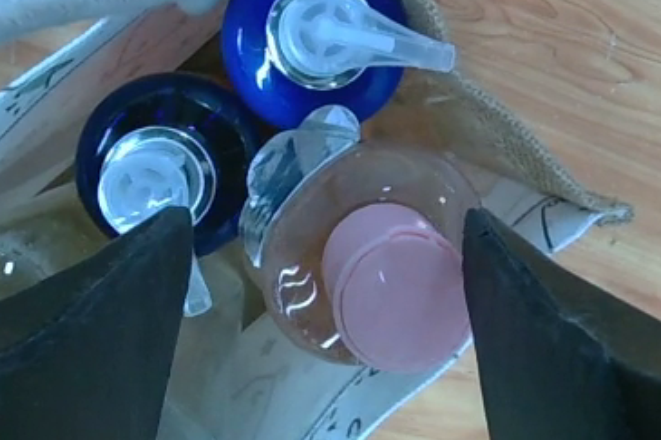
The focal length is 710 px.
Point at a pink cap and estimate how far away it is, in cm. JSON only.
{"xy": [390, 270], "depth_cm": 14.4}
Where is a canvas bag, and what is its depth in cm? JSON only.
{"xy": [11, 147], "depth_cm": 20.0}
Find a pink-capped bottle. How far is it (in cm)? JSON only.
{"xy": [350, 225], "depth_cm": 15.4}
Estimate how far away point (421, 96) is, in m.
0.22
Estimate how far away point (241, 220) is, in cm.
19.8
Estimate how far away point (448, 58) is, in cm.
16.6
